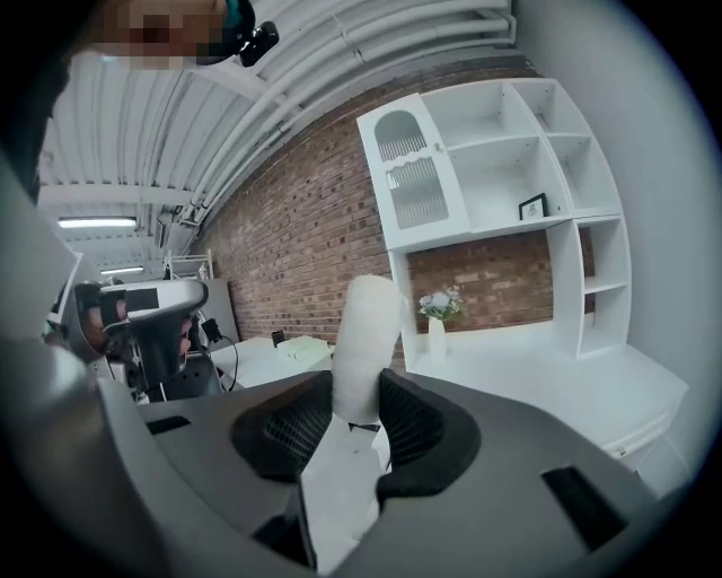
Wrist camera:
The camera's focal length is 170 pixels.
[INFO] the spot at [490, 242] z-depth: 69 centimeters
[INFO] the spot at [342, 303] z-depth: 112 centimeters
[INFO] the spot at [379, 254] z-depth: 96 centimeters
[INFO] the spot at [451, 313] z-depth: 64 centimeters
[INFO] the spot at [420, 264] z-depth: 86 centimeters
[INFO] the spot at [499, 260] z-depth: 68 centimeters
